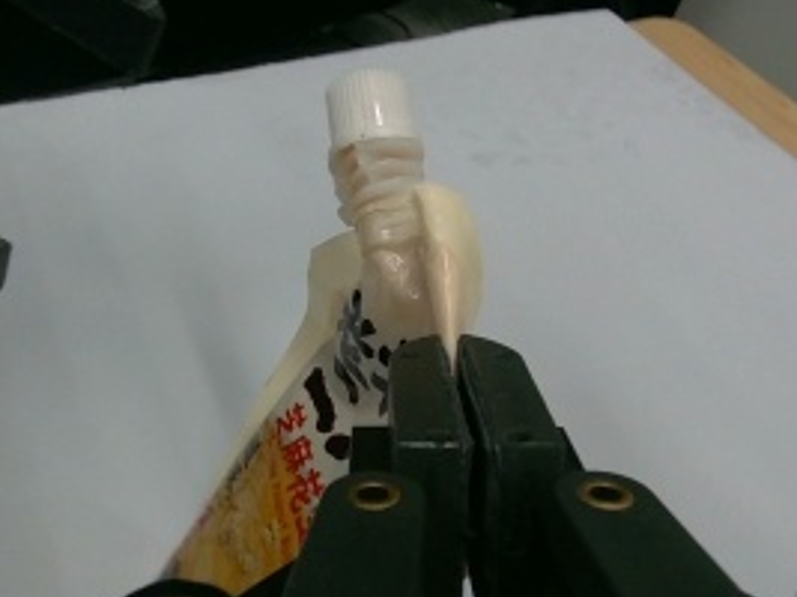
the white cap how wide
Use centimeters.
1.6

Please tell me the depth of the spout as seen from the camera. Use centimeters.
12.3

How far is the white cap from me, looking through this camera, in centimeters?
12.5

